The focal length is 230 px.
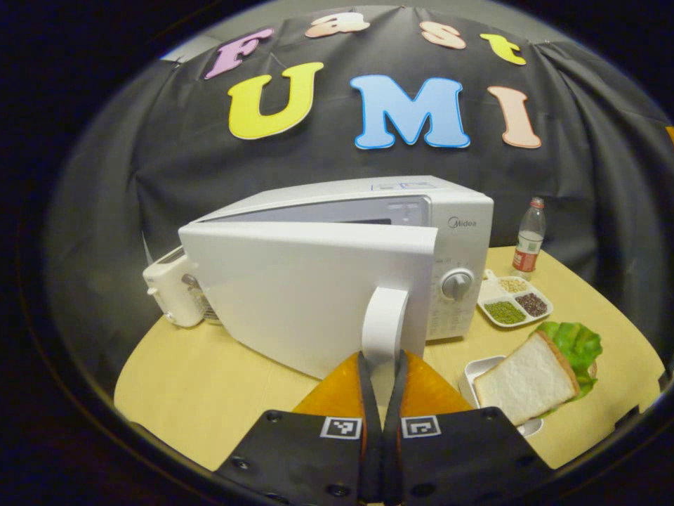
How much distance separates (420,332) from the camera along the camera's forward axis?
146 millimetres

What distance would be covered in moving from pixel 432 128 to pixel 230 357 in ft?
2.761

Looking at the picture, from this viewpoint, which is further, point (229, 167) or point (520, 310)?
point (229, 167)

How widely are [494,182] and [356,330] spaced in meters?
0.697

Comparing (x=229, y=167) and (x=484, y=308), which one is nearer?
(x=484, y=308)

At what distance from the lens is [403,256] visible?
4.81 inches

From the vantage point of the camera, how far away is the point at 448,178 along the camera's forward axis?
0.584 m

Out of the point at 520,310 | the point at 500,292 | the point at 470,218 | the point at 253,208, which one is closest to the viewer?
the point at 470,218

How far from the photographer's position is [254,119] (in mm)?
565

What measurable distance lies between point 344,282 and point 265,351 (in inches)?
10.20

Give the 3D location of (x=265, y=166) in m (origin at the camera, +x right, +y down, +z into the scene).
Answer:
(-0.234, -0.300, 0.625)

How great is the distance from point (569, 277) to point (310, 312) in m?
0.718

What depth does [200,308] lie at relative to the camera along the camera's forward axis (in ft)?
1.544

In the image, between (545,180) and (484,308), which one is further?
(545,180)

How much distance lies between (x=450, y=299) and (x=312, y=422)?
272 millimetres

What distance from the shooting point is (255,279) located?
0.674ft

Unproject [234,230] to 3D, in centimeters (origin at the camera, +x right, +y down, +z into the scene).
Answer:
(-9.6, -2.3, 19.3)

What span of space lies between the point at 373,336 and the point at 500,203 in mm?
717

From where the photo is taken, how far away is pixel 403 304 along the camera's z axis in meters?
0.124

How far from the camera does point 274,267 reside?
180 mm

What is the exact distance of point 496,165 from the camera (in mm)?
531

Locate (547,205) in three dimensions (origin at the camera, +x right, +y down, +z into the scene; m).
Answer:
(0.733, -0.207, 0.514)

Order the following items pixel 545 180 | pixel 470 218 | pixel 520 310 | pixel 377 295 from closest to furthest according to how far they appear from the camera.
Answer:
pixel 377 295, pixel 470 218, pixel 520 310, pixel 545 180
